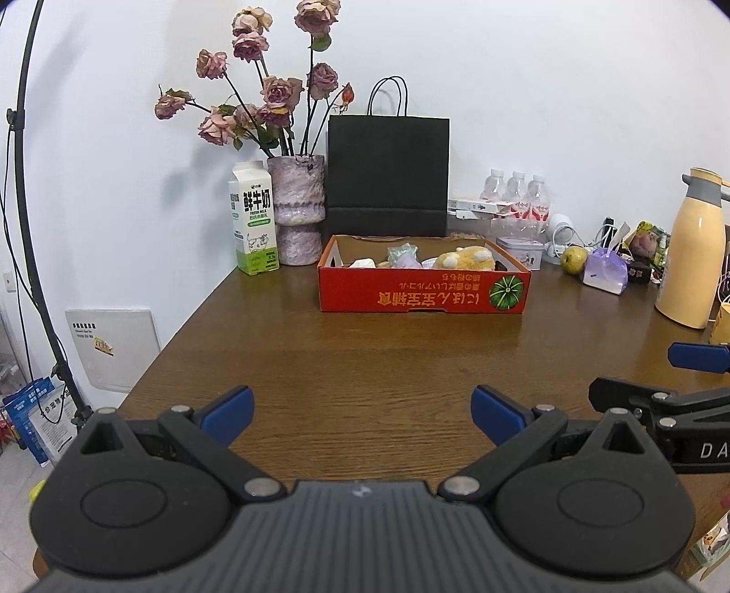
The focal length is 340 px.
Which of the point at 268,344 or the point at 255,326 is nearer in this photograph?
the point at 268,344

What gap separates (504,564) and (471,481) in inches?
0.91

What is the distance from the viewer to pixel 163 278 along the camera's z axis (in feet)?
2.82

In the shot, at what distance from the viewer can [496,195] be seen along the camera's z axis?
30.65 inches

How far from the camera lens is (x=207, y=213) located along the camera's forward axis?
79.8cm

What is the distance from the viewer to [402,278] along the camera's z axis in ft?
1.61

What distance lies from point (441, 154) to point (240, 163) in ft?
1.37

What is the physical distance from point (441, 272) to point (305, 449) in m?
0.32

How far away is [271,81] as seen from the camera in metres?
0.50

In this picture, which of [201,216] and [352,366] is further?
[201,216]

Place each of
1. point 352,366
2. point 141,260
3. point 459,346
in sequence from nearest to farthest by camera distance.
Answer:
1. point 352,366
2. point 459,346
3. point 141,260

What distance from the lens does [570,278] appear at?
0.69 meters

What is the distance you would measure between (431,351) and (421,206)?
1.275ft

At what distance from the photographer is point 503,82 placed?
680 millimetres

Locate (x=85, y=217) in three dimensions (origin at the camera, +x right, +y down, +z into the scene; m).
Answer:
(-0.856, -0.266, 0.767)

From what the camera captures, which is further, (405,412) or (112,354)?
(112,354)

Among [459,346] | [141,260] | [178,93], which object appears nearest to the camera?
[459,346]

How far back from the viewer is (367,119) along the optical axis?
0.63m

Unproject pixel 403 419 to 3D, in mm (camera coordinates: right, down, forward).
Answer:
(38, 109, 305)

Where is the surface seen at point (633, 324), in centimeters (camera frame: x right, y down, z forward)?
(48.8, 3.7, 47.2)

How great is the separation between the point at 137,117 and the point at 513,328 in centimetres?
101.9

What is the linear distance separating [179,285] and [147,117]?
1.614 feet

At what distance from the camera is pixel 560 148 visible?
74.4 centimetres
